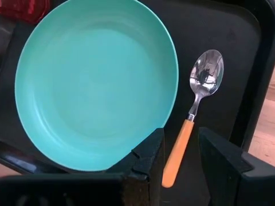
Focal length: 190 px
Is the gap between the fingertips and the spoon at (199, 86) smaller than 30 centimetres? Reply YES or NO. Answer: YES
